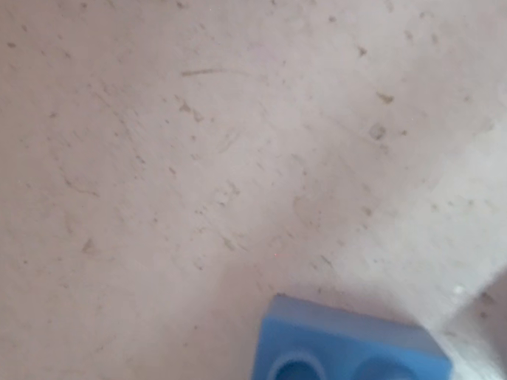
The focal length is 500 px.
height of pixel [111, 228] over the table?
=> It's 0.000 metres up.
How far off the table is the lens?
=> The camera is at 0.098 metres.
